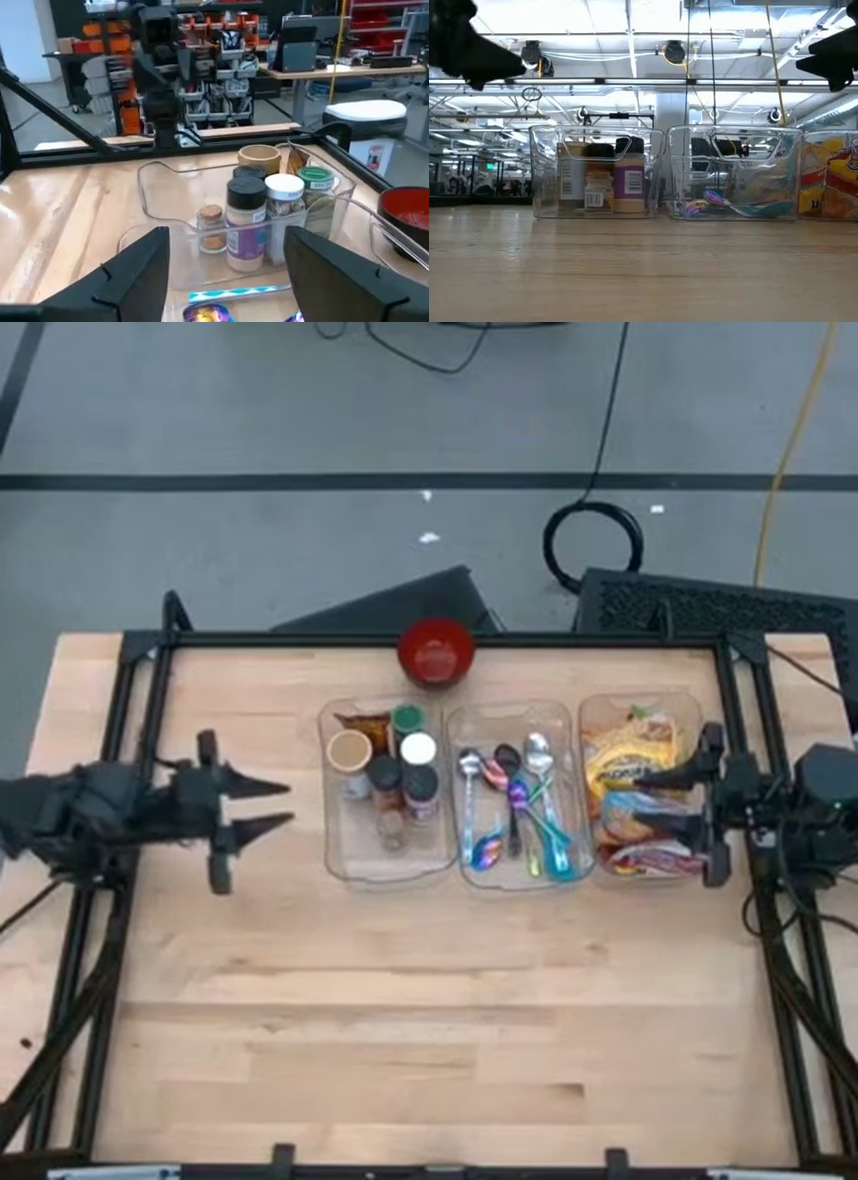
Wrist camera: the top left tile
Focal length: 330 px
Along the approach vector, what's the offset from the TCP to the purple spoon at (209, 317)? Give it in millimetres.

166 mm

